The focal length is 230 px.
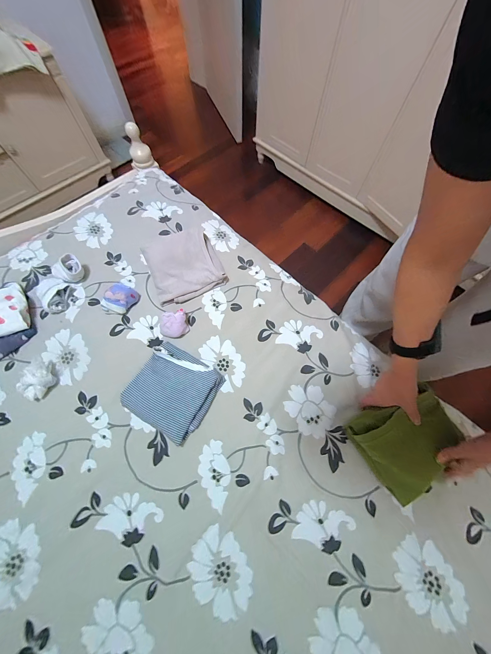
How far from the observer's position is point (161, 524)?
46.9 centimetres

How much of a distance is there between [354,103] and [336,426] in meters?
1.406

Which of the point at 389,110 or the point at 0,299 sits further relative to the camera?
the point at 389,110

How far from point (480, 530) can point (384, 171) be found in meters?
1.475

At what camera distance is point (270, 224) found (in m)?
1.439

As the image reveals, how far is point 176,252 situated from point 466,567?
93.6cm

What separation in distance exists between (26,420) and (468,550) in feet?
3.199

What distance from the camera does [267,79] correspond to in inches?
52.11

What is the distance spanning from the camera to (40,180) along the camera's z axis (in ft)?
4.071

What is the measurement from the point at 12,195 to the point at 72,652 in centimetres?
174.4

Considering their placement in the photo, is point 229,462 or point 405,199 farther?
point 405,199

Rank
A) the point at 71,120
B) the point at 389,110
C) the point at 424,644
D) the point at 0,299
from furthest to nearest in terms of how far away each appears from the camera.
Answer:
the point at 71,120 > the point at 389,110 > the point at 0,299 > the point at 424,644

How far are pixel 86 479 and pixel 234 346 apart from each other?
434 millimetres

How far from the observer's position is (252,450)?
1.716ft

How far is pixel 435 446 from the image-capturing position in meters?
0.461

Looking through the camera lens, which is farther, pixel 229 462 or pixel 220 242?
pixel 220 242

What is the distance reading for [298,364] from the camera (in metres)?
0.595

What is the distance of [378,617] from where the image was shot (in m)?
0.414

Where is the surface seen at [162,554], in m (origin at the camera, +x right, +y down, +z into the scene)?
(-0.163, 0.450, 0.450)

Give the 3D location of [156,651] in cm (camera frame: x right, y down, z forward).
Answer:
(-15.7, 57.3, 40.2)

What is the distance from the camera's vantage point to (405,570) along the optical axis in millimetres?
441

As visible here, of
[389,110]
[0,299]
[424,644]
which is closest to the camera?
[424,644]

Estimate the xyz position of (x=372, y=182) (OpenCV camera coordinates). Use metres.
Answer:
(0.700, -0.800, 1.260)
